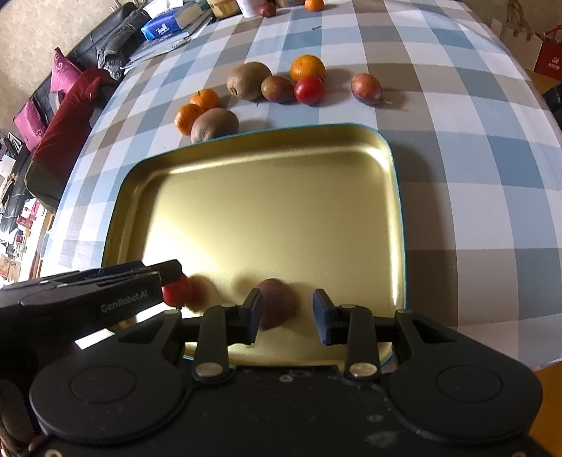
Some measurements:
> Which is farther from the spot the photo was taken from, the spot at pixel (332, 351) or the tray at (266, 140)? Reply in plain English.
Comparing the tray at (266, 140) and the spot at pixel (332, 351), the more distant object is the tray at (266, 140).
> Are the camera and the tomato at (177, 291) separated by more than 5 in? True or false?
True.
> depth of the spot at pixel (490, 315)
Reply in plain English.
The spot at pixel (490, 315) is at a depth of 6.4 in.
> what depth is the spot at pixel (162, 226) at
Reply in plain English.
The z-distance from the camera to the spot at pixel (162, 226) is 11.1 in.
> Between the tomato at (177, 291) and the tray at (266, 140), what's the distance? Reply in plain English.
The actual distance between the tomato at (177, 291) and the tray at (266, 140) is close to 6.7 in.
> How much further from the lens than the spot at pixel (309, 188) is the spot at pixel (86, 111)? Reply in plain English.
The spot at pixel (86, 111) is farther from the camera than the spot at pixel (309, 188) by 10.9 in.
